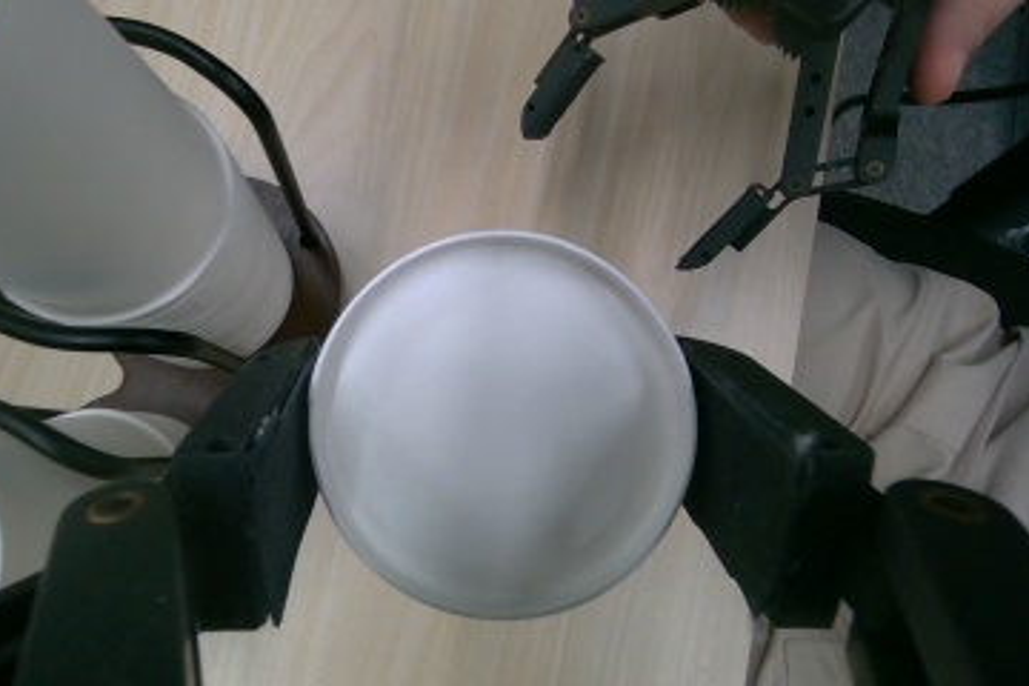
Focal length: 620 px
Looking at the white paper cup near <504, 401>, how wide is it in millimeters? 53
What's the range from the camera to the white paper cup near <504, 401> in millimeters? 86
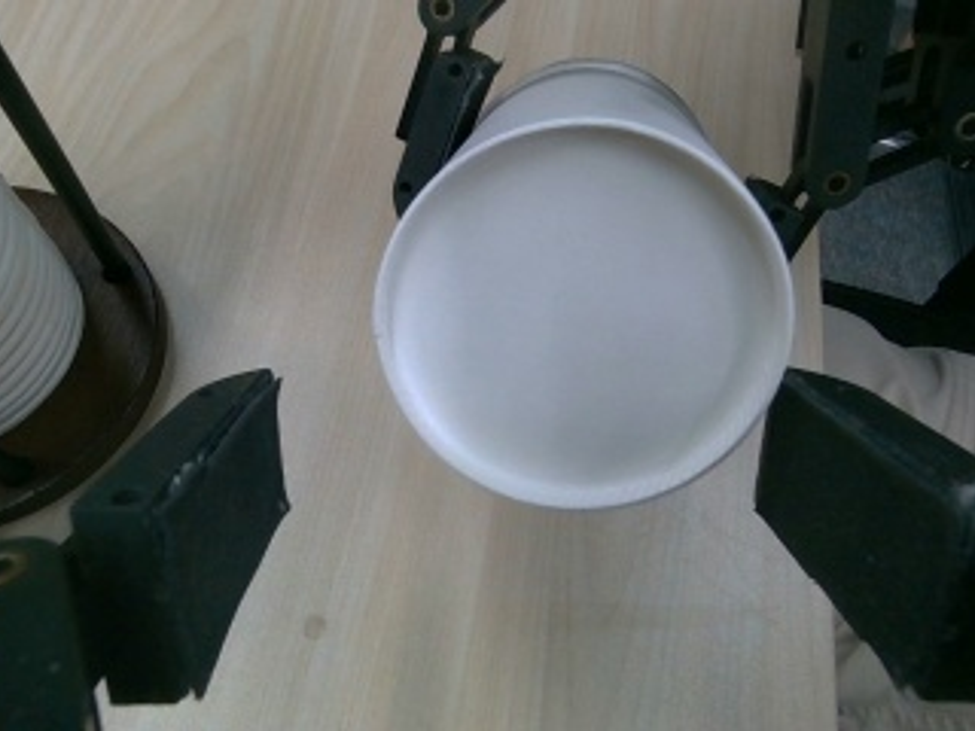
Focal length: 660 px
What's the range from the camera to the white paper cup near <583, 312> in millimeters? 94
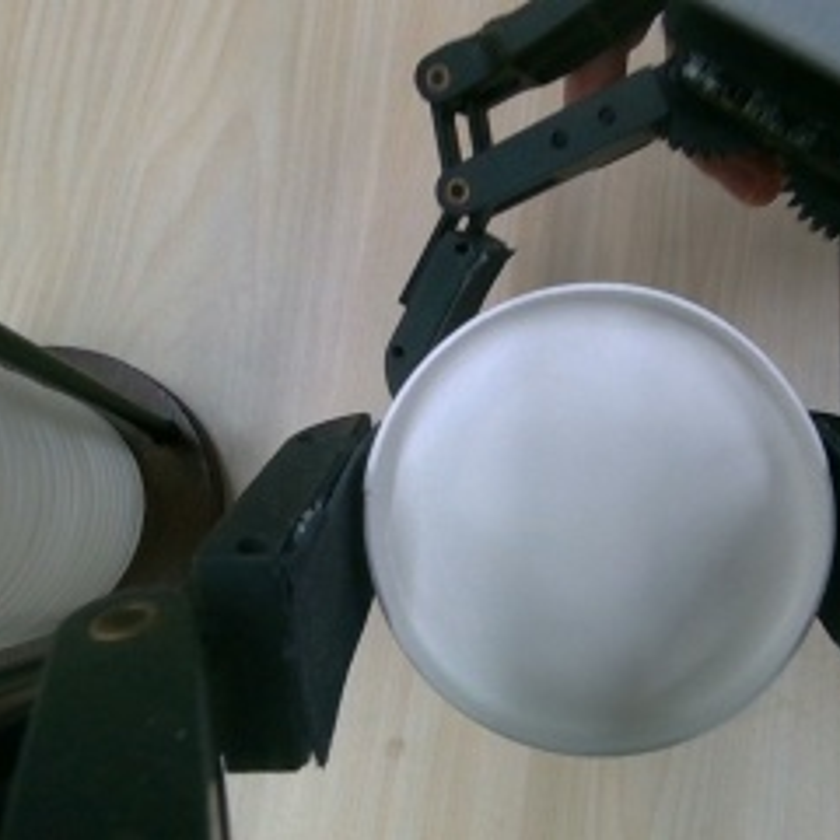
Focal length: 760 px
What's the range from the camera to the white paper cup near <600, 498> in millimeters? 87
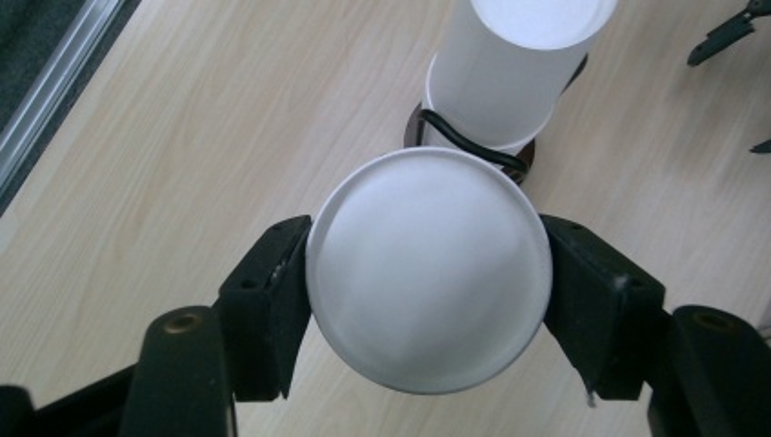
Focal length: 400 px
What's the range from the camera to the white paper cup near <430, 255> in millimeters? 87
